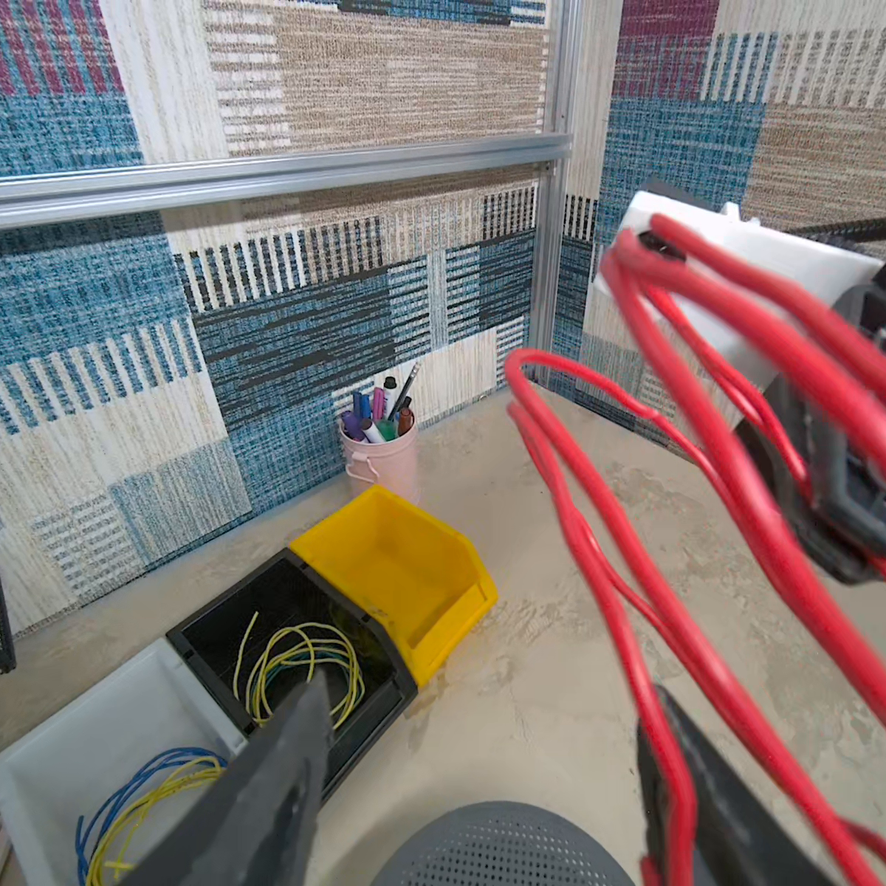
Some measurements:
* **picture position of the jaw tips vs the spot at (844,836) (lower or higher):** higher
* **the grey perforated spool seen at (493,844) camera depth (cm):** 32.1
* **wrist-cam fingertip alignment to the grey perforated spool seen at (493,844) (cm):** 0.9 right, then 28.2 down
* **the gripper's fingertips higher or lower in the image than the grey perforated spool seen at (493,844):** higher
